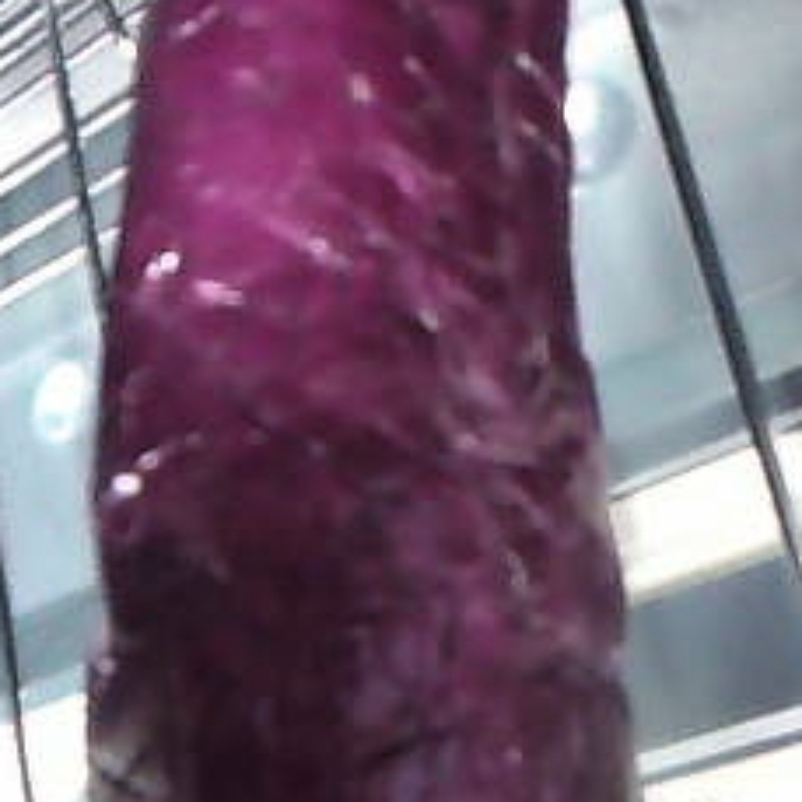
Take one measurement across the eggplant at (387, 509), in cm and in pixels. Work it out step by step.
Real size ≈ 3.8 cm
Edge pixels: (97, 536), (603, 490)
Apparent size = sqrt((603 - 97)^2 + (536 - 490)^2) = 508 px
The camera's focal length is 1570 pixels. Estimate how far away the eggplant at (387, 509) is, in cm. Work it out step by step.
Distance from the camera = focal length * real size / apparent size = 1570 * 3.8 / 508 = 11.7 cm
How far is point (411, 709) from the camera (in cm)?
10.7
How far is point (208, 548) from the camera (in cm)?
11.1
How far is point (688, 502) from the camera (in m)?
0.220
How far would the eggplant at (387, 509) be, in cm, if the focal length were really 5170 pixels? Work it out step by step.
Distance from the camera = focal length * real size / apparent size = 5170 * 3.8 / 508 = 38.7 cm
